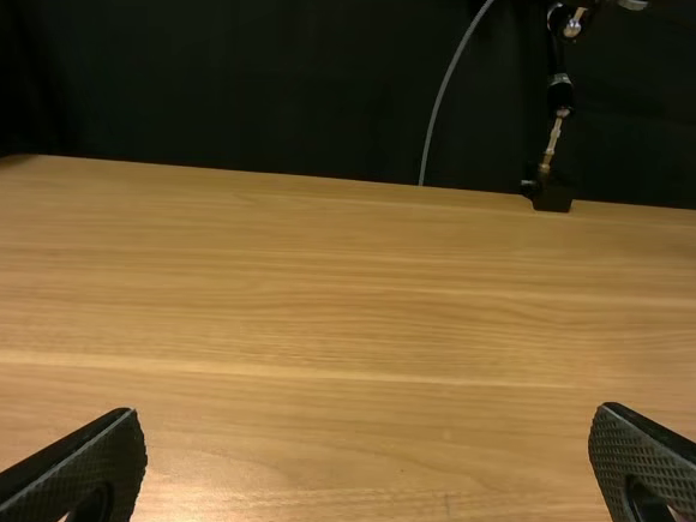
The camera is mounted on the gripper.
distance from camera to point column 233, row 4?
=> approximately 0.604 m
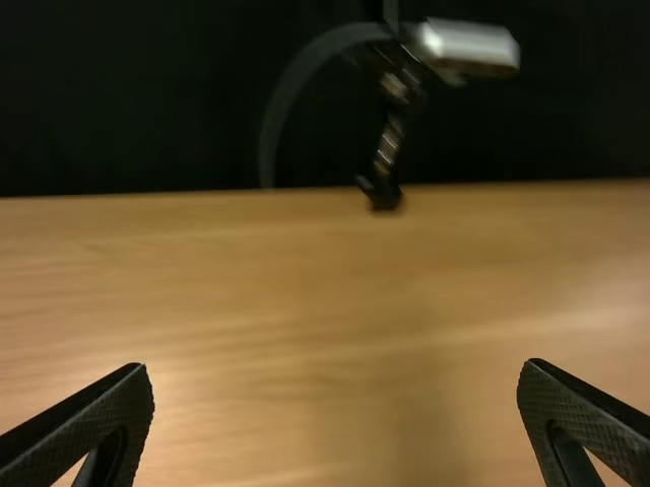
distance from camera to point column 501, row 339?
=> approximately 0.475 m
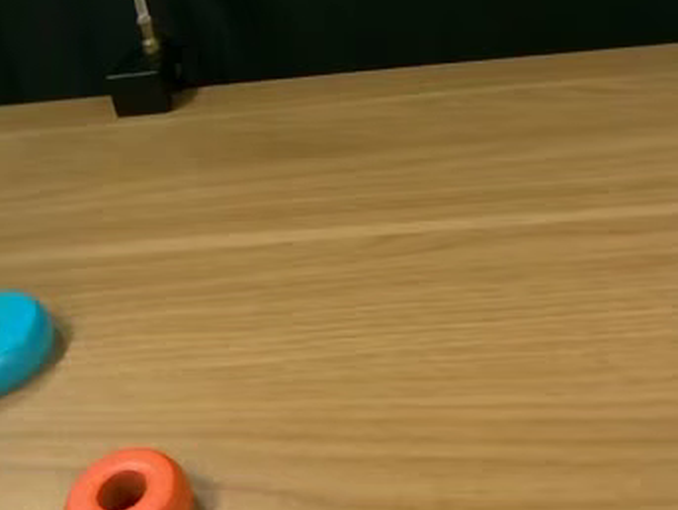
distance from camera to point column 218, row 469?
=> approximately 0.301 m
